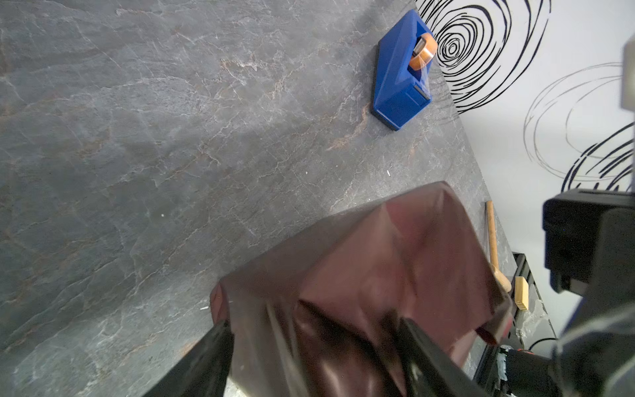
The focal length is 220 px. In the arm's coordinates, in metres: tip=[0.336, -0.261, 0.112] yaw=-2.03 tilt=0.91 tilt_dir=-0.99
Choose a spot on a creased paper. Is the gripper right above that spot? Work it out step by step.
Creased paper: at (377, 275)
Going straight down, the gripper lands at: (315, 326)
Error right in the image: about 0.020 m
Error up in the image: about 0.020 m
Image right, in the arm's axes = (cos(yaw), sin(yaw)) = (cos(-2.03), sin(-2.03)) = (-0.443, -0.896)
Image up, in the arm's axes = (-sin(yaw), cos(yaw)) = (0.896, -0.443)
Move = error right * image right + error up * image up = 0.020 * (-0.443, -0.896) + 0.020 * (0.896, -0.443) = (0.009, -0.027) m
Target = tip + move = (0.336, -0.261) + (0.009, -0.027) = (0.345, -0.288) m
Distance to move = sqrt(0.009^2 + (-0.027)^2) = 0.028 m
Lined up (within 0.02 m)? 0.028 >= 0.02, so no
